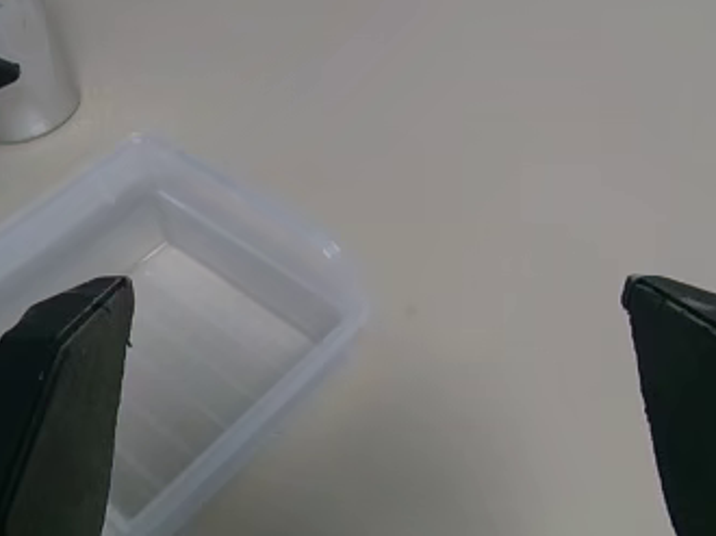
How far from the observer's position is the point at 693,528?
103 millimetres

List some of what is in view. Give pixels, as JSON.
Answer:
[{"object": "box", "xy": [283, 226]}]

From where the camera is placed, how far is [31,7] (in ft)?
1.08

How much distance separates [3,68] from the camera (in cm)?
31.6

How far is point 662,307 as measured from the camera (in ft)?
0.37

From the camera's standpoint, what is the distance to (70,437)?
9.4 centimetres
